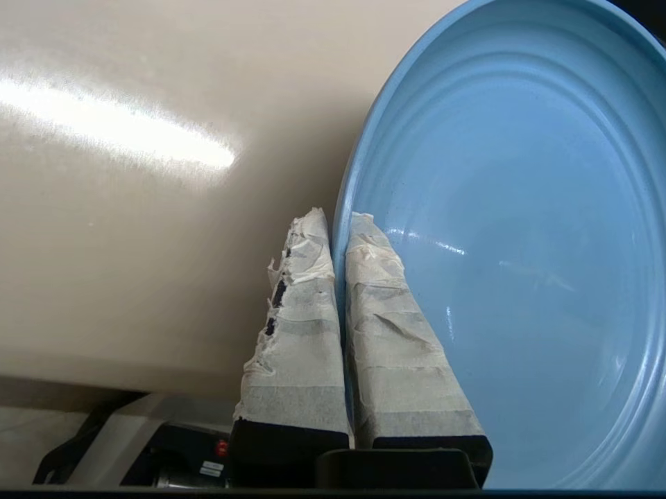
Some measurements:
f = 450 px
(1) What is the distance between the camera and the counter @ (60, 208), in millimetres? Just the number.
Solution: 160
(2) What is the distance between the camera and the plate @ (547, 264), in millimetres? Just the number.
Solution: 181
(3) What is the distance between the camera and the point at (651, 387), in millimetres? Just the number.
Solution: 189
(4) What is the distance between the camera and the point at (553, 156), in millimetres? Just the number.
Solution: 181
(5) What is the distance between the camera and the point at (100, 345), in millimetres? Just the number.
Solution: 167
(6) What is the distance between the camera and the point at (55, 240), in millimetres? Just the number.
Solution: 160
